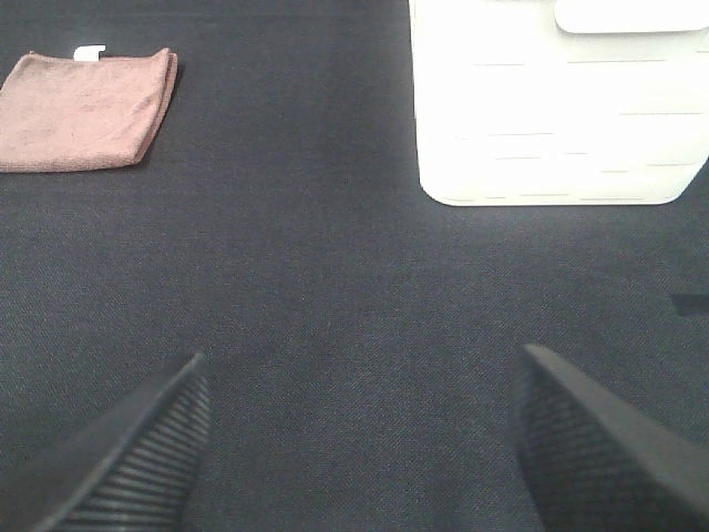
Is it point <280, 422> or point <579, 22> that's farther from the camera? point <280, 422>
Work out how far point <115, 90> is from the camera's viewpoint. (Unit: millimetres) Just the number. 570
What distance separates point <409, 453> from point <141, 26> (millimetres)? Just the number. 573
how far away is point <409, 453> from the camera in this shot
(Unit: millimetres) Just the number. 348
